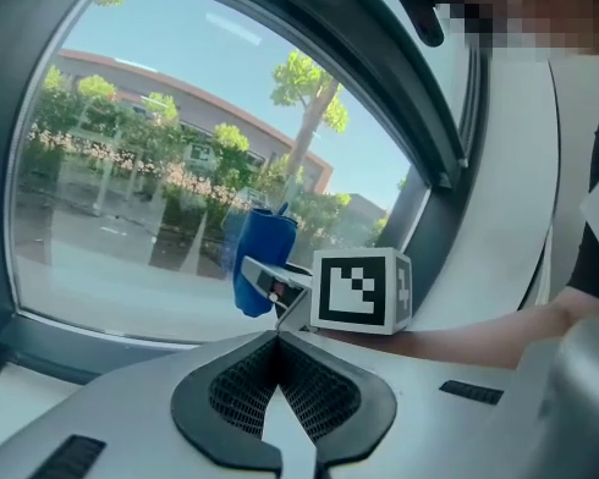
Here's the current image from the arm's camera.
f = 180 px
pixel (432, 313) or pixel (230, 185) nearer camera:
pixel (230, 185)
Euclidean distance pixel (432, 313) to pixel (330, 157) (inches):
20.7
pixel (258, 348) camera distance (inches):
3.3
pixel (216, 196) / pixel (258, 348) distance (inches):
10.5
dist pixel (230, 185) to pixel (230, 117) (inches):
4.3
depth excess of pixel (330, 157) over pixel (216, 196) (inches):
3.1
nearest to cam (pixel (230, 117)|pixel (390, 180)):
pixel (230, 117)
